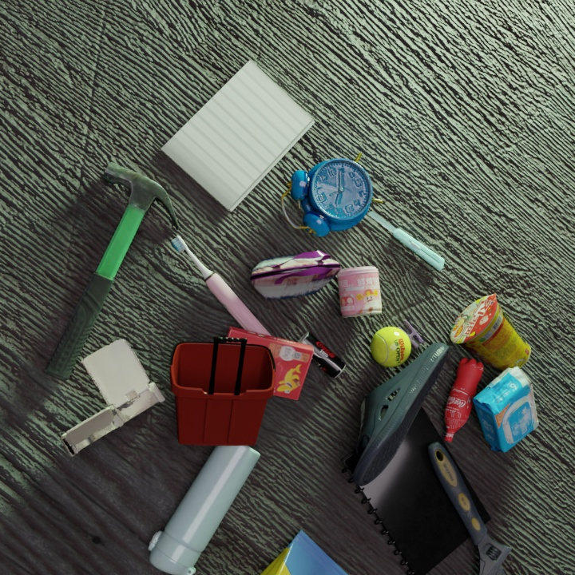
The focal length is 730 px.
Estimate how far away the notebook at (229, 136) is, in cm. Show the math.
Edges: (283, 88), (196, 181)
Physical span across the view ≈ 20.3 cm
Span in pixels = √((283 − 196)² + (181 − 88)²) = 127 px
Distance = focal length × physical span ÷ span in pixels = 730 × 20.3 ÷ 127 = 116.7 cm
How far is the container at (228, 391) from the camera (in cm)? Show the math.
Edges: (222, 337), (222, 446)
Physical span across the view ≈ 15.3 cm
Span in pixels = 446 − 337 = 109 px
Distance = focal length × physical span ÷ span in pixels = 730 × 15.3 ÷ 109 = 102.5 cm
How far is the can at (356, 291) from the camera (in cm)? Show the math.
Edges: (357, 266), (362, 316)
Physical span across the view ≈ 7.9 cm
Span in pixels = √((362 − 357)² + (316 − 266)²) = 50 px
Distance = focal length × physical span ÷ span in pixels = 730 × 7.9 ÷ 50 = 115.3 cm
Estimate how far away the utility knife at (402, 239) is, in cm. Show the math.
Edges: (369, 211), (444, 267)
Physical span across the view ≈ 15.8 cm
Span in pixels = √((444 − 369)² + (267 − 211)²) = 94 px
Distance = focal length × physical span ÷ span in pixels = 730 × 15.8 ÷ 94 = 122.7 cm
